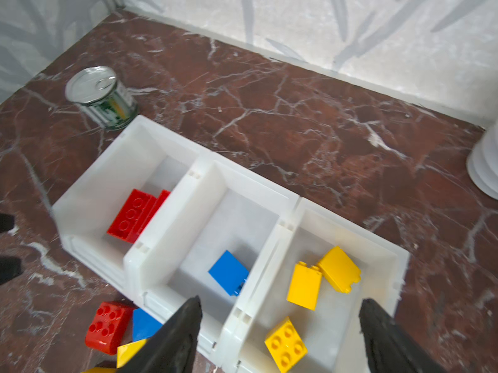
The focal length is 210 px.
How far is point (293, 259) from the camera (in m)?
0.282
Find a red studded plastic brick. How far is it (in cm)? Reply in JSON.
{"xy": [105, 332], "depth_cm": 23.9}
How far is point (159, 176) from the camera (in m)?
0.336
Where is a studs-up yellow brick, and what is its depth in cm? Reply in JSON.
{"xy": [284, 343], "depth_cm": 21.3}
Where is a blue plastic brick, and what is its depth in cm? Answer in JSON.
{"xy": [228, 271], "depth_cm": 24.9}
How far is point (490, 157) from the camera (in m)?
0.280
